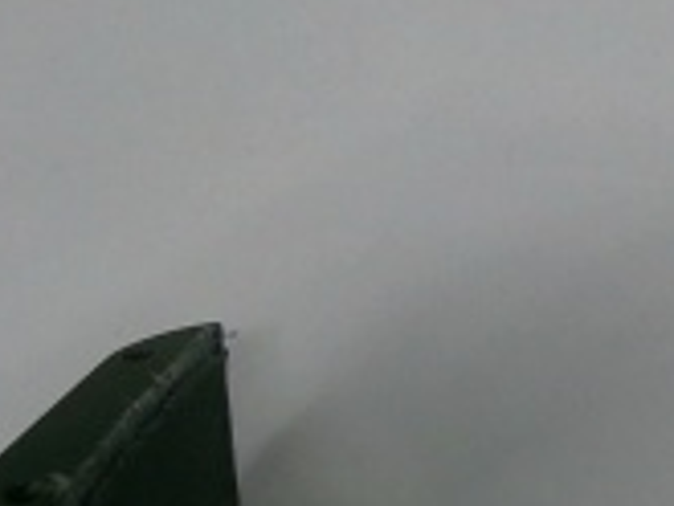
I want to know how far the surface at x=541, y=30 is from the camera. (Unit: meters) ~0.146 meters.
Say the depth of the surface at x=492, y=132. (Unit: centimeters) ~13.6 centimeters.
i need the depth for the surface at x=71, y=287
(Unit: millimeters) ~133 millimeters.
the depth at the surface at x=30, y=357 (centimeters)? ~12.2 centimeters.
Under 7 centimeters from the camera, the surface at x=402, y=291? No.
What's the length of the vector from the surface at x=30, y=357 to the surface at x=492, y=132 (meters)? ~0.072 meters.
